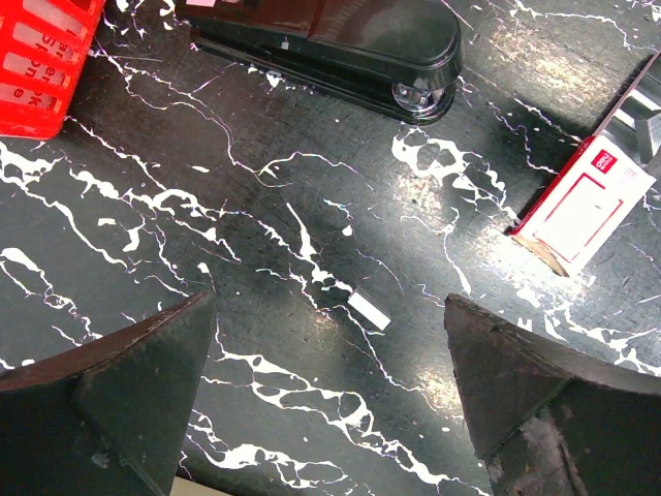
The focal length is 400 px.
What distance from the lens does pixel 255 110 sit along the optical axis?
0.23 m

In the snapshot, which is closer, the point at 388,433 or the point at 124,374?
the point at 124,374

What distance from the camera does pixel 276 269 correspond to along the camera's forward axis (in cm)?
24.2

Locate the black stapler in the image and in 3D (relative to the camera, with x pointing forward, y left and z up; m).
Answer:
(341,47), at (0.172, -0.004, 0.088)

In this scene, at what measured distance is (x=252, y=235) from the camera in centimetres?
24.1

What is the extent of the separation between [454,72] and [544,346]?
0.417ft

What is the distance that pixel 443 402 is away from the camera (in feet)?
0.79

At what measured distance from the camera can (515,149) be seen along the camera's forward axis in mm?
225

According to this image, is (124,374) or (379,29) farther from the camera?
(379,29)

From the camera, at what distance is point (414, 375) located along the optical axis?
9.44 inches

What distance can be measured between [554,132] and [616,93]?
3.8 centimetres

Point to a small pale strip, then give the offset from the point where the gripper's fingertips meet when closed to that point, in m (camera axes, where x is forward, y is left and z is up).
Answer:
(369, 310), offset (0.078, -0.023, -0.014)

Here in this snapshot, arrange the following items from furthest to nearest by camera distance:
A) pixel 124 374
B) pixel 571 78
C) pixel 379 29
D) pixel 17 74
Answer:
1. pixel 571 78
2. pixel 17 74
3. pixel 379 29
4. pixel 124 374

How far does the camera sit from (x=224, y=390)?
250mm

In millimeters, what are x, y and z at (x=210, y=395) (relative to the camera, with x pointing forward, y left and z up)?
(251, 76, -90)

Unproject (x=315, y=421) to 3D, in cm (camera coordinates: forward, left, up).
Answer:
(24.7, 1.0, -10.4)

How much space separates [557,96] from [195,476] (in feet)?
1.04

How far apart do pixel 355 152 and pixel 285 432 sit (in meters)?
0.18

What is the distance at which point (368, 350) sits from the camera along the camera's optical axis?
241 mm
